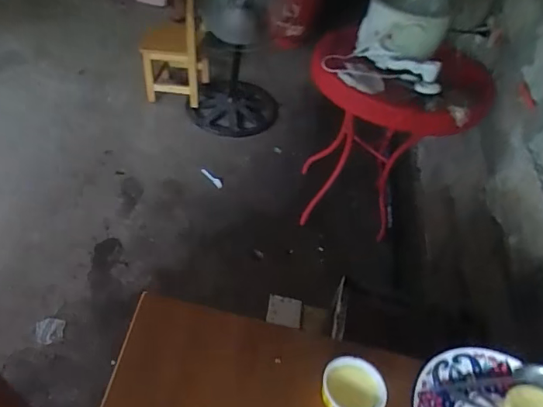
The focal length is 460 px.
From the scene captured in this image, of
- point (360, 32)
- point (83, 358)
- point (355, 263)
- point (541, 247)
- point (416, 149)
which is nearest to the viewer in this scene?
point (541, 247)

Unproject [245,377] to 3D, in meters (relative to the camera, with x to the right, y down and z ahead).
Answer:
(-0.045, 0.284, 0.750)

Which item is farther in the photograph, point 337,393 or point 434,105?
point 434,105

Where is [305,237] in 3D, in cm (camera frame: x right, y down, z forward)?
(13.6, 15.3, 210.1)

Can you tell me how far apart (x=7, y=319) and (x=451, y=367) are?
4.980 feet

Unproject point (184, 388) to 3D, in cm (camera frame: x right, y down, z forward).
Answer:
(-14.0, 29.5, 71.7)

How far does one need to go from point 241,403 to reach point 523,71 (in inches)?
61.89

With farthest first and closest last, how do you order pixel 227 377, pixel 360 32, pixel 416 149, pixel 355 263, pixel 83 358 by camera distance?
1. pixel 416 149
2. pixel 355 263
3. pixel 360 32
4. pixel 83 358
5. pixel 227 377

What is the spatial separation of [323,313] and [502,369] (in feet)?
3.48

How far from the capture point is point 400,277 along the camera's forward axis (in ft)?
6.94

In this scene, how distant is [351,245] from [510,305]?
0.88 meters

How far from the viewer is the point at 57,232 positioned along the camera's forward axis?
1960 millimetres

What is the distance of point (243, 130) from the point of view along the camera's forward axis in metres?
2.69

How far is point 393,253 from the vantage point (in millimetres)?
2177

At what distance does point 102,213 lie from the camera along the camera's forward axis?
2.01 metres

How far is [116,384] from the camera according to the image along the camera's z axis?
697mm

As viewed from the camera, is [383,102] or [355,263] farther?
[355,263]

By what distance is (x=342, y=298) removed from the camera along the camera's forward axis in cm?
147.0

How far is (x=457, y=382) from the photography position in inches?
32.21

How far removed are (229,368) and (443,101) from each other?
124.1cm

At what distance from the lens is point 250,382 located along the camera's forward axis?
2.448ft

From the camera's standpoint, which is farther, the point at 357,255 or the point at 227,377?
the point at 357,255

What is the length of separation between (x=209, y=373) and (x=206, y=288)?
114.2cm
